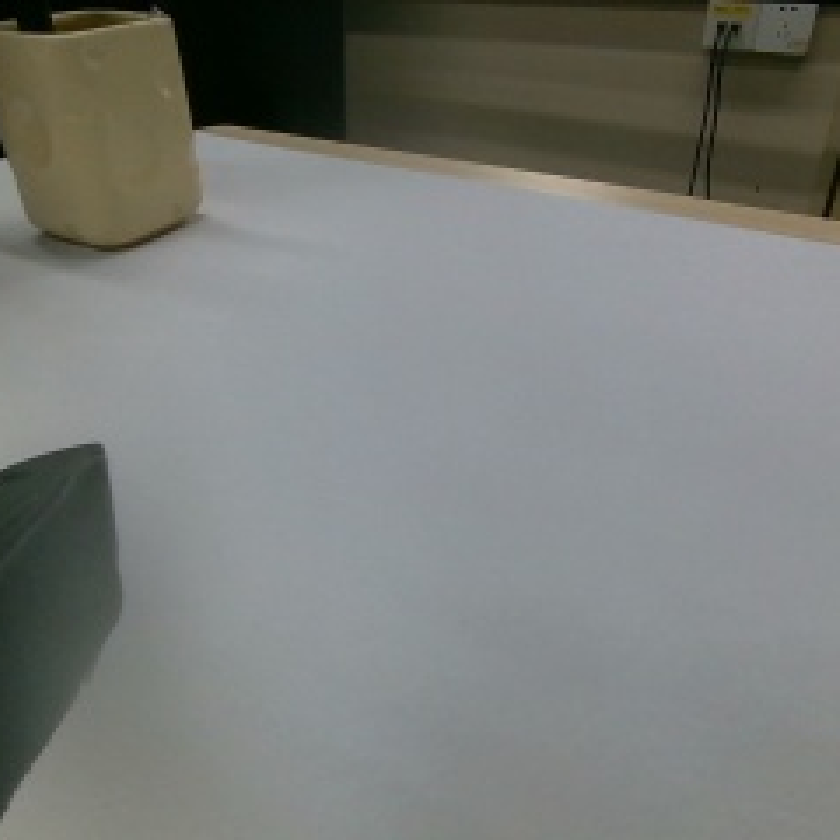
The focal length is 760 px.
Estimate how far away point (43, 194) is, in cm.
40.8
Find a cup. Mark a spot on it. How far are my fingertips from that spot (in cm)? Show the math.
Where the fingertips would meet: pixel (475, 463), depth ≈ 11.2 cm
Cup: pixel (85, 82), depth ≈ 36.6 cm
Ahead = object depth - fingertip depth = 36.6 - 11.2 = 25.4 cm
Right of the fingertips ≈ -16.8 cm
Down from the fingertips ≈ -17.0 cm
Total distance = √(ahead² + right² + down²) = √(25.4² + (-16.8)² + (-17.0)²) = 34.9 cm
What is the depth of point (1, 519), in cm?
7.0
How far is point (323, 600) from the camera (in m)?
0.203
